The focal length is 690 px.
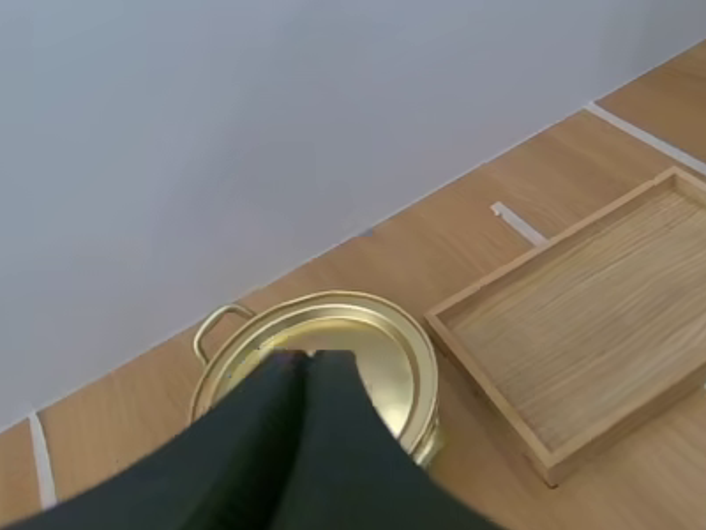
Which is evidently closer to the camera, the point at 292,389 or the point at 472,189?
the point at 292,389

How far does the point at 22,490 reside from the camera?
570mm

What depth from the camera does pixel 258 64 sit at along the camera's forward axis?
0.525 meters

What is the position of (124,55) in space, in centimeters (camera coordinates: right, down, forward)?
(-16.0, -14.7, 47.8)

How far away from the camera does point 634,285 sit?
52.4 cm

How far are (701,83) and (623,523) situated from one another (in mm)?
475

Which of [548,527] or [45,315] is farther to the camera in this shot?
[45,315]

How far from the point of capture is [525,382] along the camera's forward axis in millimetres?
494

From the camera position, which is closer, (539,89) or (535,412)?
(535,412)

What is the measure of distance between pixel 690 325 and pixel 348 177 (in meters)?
0.310

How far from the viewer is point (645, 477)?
0.432m

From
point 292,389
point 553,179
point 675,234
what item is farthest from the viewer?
point 553,179

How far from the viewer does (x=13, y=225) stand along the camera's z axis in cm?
51.7

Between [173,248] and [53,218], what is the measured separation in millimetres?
100

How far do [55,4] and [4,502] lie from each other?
1.264 feet

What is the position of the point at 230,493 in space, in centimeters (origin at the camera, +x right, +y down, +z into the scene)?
(-1.2, 2.3, 7.3)

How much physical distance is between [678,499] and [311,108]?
0.389 m

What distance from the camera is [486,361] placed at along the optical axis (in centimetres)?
51.6

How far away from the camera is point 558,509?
435mm

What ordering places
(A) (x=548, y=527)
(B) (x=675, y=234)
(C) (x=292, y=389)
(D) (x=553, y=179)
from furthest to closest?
1. (D) (x=553, y=179)
2. (B) (x=675, y=234)
3. (A) (x=548, y=527)
4. (C) (x=292, y=389)

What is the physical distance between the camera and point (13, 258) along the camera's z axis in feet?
1.749

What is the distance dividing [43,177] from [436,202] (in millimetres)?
350

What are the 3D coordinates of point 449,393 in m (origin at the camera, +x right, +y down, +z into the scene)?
(0.072, 0.094, 0.517)
